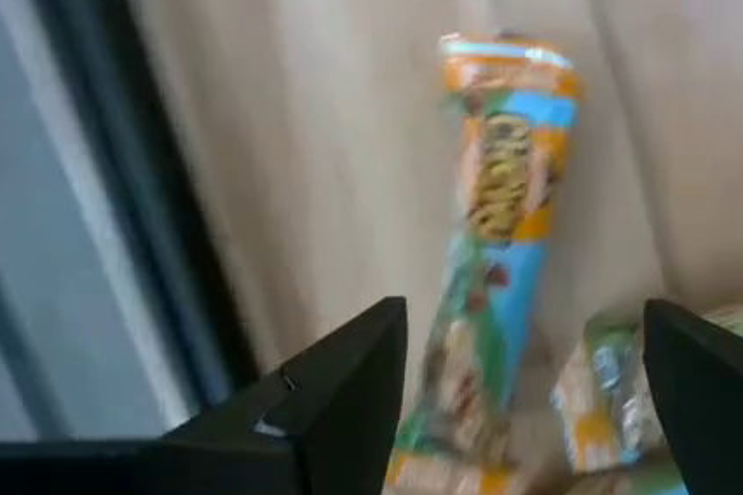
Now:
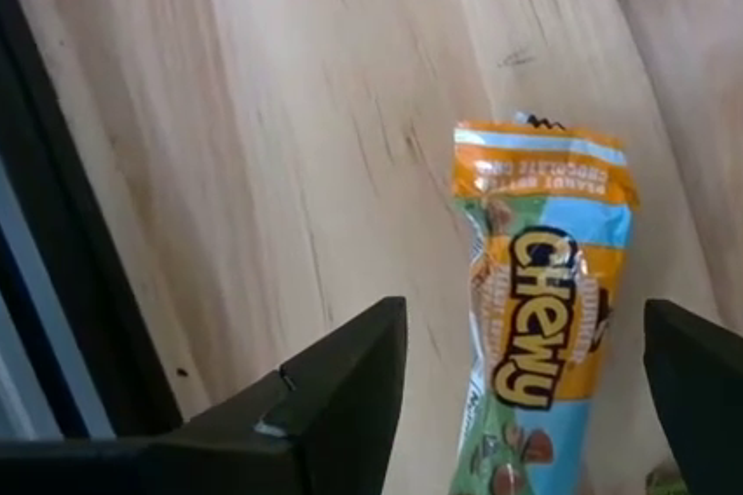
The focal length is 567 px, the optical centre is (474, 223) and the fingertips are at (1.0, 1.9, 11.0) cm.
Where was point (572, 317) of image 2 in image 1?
[528, 177]
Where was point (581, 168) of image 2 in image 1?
[538, 71]
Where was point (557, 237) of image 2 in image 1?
[518, 119]
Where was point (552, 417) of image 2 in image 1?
[510, 253]
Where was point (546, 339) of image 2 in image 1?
[509, 192]
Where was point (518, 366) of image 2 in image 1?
[487, 212]
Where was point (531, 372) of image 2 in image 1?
[496, 217]
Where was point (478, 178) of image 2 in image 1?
[461, 79]
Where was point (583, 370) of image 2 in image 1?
[535, 219]
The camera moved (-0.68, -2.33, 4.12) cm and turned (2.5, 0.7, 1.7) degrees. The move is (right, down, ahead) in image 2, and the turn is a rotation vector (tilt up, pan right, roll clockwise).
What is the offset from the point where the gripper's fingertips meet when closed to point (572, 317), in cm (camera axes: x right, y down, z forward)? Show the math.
Same point in image 1: (528, 177)
Lens distortion: small
With the camera's turn undone = (528, 177) rotated by (-2.5, -0.7, -1.7) degrees = (520, 200)
Disparity in y = 200 - 317 = -117 px
Pixels from centre = 200 - 223 = -23 px
Depth = (focal length * move down - pixels from centre * move ahead) / disparity = (567 * (-2.33) - (-23) * 4.12) / (-117) = (-1321.11 - (-94.76)) / (-117) = -1226.35 / (-117) = 10.5 cm
Right of the camera = (x - centre x) * depth / focal length = (572 - 474) * 10.5 / 567 = 1.8 cm
Down from the camera = (y - centre y) * depth / focal length = (317 - 223) * 10.5 / 567 = 1.7 cm
Offset = (right, down, depth) - fingertips = (1.8, 1.7, 10.5) - (1.0, 1.9, 11.0) = (0.8, -0.2, -0.5) cm
Between the fingers? yes
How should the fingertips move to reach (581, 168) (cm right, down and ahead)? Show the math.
Same point in image 1: (538, 71)
Lens distortion: small
With the camera's turn undone = (538, 71) rotated by (-2.5, -0.7, -1.7) degrees = (526, 96)
Disparity in y = 96 - 168 = -72 px
Pixels from centre = 96 - 223 = -127 px
Depth = (focal length * move down - pixels from centre * move ahead) / disparity = (567 * (-2.33) - (-127) * 4.12) / (-72) = (-1321.11 - (-523.24)) / (-72) = -797.87 / (-72) = 11.1 cm
Right of the camera = (x - centre x) * depth / focal length = (581 - 474) * 11.1 / 567 = 2.1 cm
Down from the camera = (y - centre y) * depth / focal length = (168 - 223) * 11.1 / 567 = -1.1 cm
Offset = (right, down, depth) - fingertips = (2.1, -1.1, 11.1) - (1.0, 1.9, 11.0) = (1.1, -3.0, 0.1) cm
Between the fingers? no
